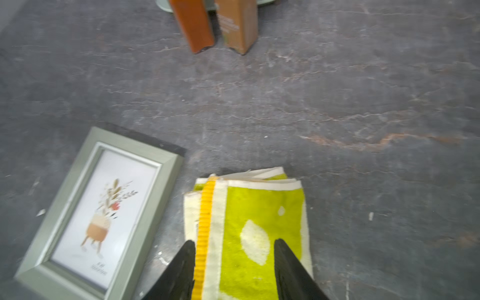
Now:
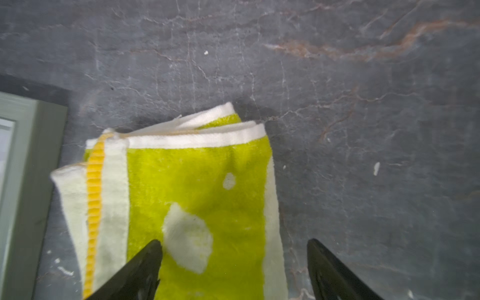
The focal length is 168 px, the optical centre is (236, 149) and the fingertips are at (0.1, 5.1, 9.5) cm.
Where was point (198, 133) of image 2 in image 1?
[267, 182]
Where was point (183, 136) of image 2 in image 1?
[259, 183]
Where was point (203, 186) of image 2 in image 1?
[267, 211]
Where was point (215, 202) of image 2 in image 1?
[273, 222]
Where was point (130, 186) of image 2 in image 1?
[226, 206]
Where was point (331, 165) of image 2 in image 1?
[341, 211]
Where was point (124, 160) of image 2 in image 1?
[225, 191]
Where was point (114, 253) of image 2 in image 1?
[216, 243]
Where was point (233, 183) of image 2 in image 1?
[283, 212]
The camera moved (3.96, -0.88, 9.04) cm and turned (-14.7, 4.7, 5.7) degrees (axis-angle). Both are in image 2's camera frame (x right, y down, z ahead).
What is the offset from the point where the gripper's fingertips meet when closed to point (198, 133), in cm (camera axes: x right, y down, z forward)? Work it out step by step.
Match in image 1: (267, 182)
Lens distortion: small
Corrected for the turn = (267, 182) rotated by (14.7, -4.7, -5.7) degrees = (253, 136)
Parallax in x = 253 − 198 = 55 px
Pixels from centre = 253 − 236 = 17 px
Depth = (focal length × move right − pixels from centre × move ahead) ÷ parallax = (168 × 3.96 − 17 × 9.04) ÷ 55 = (665.28 − 153.68) ÷ 55 = 511.6 ÷ 55 = 9.3 cm
Right of the camera = (x − centre x) × depth ÷ focal length = (198 − 236) × 9.3 ÷ 168 = -2.1 cm
Down from the camera = (y − centre y) × depth ÷ focal length = (133 − 149) × 9.3 ÷ 168 = -0.9 cm
From the fingertips = (right, down, depth) − fingertips = (-2.1, -0.9, 9.3) − (0.1, 5.1, 9.5) = (-2.2, -6.0, -0.2) cm
Is that point where the fingertips would close? no
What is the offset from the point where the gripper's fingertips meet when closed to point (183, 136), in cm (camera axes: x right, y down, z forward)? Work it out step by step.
Match in image 1: (259, 183)
Lens distortion: small
Corrected for the turn = (259, 183) rotated by (14.7, -4.7, -5.7) degrees = (246, 138)
Parallax in x = 246 − 183 = 63 px
Pixels from centre = 246 − 236 = 10 px
Depth = (focal length × move right − pixels from centre × move ahead) ÷ parallax = (168 × 3.96 − 10 × 9.04) ÷ 63 = (665.28 − 90.4) ÷ 63 = 574.88 ÷ 63 = 9.1 cm
Right of the camera = (x − centre x) × depth ÷ focal length = (183 − 236) × 9.1 ÷ 168 = -2.9 cm
Down from the camera = (y − centre y) × depth ÷ focal length = (136 − 149) × 9.1 ÷ 168 = -0.7 cm
From the fingertips = (right, down, depth) − fingertips = (-2.9, -0.7, 9.1) − (0.1, 5.1, 9.5) = (-3.0, -5.8, -0.4) cm
Is that point where the fingertips would close? no
